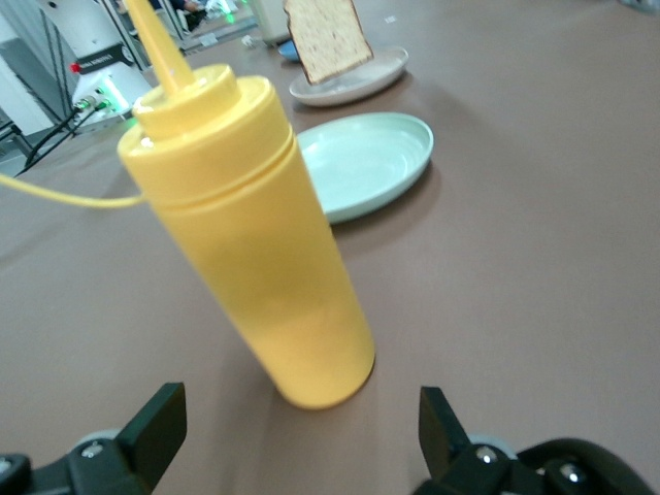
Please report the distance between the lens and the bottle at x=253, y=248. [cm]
The bottle at x=253, y=248 sits about 14.9 cm away.
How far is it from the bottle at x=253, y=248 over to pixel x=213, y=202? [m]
0.023 m or so.
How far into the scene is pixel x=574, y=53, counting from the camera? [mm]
Maybe 492 mm.
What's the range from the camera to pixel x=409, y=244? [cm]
The depth is 30.6 cm.
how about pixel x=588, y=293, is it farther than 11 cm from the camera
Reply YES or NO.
YES
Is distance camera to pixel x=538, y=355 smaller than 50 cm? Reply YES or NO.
YES
